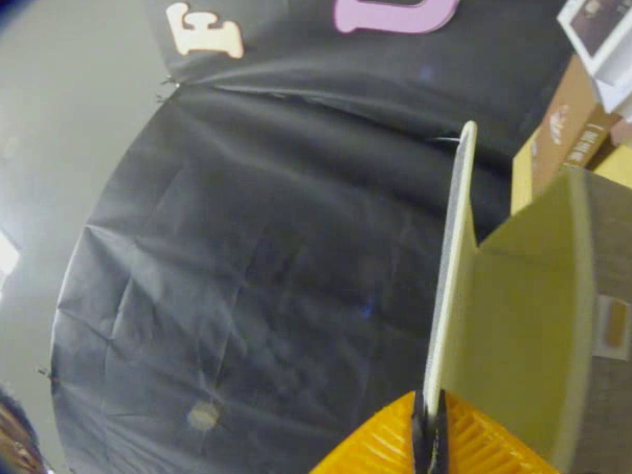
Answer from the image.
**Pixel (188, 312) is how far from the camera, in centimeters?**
87.6 cm

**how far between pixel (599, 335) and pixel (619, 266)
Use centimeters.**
5.3 cm

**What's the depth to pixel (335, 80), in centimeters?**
101.1 cm

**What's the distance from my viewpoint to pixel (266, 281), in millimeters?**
889 mm

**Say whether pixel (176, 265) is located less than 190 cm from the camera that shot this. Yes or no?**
yes

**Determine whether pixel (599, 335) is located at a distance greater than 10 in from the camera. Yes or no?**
no

